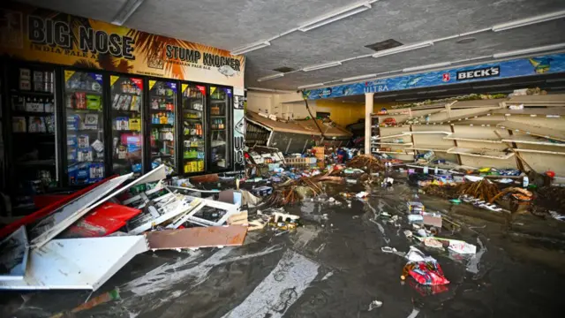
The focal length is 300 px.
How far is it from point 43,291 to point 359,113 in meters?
17.9

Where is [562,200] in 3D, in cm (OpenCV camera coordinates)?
(525, 77, 553)

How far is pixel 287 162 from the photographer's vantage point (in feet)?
33.4

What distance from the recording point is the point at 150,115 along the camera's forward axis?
618cm

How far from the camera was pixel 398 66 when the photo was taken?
28.9ft

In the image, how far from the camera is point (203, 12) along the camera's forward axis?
5027 mm

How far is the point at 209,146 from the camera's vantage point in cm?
723

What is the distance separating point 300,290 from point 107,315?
1.54 meters

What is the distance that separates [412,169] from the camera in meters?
8.88

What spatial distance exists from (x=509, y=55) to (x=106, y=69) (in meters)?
9.12

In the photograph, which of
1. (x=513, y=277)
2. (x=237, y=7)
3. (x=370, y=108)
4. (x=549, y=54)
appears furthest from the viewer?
(x=370, y=108)

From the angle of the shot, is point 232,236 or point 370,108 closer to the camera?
point 232,236

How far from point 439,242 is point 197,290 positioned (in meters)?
2.83

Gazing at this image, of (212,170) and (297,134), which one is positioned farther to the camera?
(297,134)

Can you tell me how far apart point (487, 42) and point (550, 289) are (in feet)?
18.6

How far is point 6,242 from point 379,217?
457 centimetres

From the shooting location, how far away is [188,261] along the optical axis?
3154 mm

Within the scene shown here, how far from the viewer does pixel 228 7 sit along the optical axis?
4.80 m

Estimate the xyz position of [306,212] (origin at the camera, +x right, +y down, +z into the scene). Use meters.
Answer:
(0.41, 0.89, 4.94)

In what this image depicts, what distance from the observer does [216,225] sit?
3791 mm

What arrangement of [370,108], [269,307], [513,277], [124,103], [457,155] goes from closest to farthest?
[269,307] < [513,277] < [124,103] < [457,155] < [370,108]

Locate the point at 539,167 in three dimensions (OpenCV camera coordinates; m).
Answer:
(6.29, 0.20, 7.21)

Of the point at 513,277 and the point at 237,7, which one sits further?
the point at 237,7
